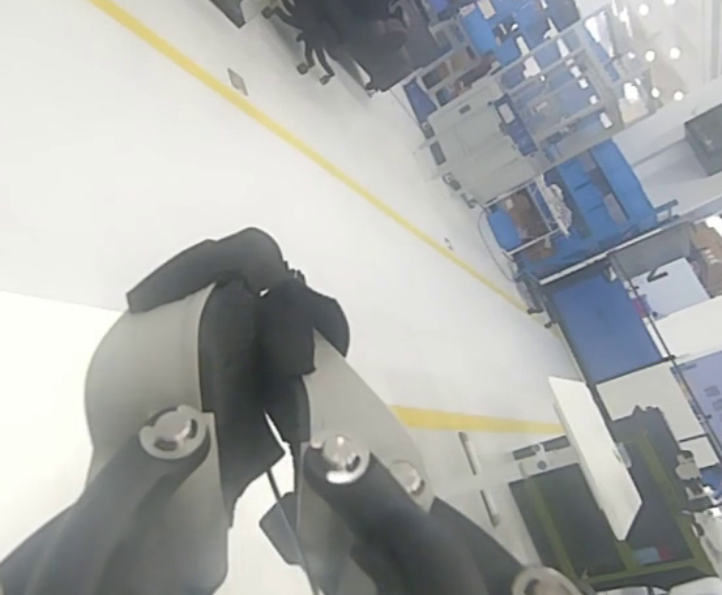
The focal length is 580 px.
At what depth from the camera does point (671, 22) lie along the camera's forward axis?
697.0 centimetres

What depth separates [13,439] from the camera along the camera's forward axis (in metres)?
0.36

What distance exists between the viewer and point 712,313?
7182 millimetres

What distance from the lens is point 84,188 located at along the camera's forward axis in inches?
58.89

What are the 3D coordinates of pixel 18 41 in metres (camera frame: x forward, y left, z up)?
(1.521, 0.987, 0.727)

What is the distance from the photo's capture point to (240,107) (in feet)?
8.49

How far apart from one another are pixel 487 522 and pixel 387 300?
1.17m

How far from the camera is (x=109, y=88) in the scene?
1790 millimetres

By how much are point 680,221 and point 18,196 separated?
6.81m

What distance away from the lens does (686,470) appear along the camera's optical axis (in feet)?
8.42

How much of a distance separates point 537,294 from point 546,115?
6.168 ft

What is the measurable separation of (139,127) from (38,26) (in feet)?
1.32

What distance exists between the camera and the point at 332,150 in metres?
3.39

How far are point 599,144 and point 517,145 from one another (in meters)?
1.17

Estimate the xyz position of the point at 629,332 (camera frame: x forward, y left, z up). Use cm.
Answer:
(654.0, -264.5, -37.4)

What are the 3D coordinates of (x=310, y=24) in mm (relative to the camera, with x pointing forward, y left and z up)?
(3567, 365, 1664)

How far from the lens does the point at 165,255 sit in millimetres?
1670
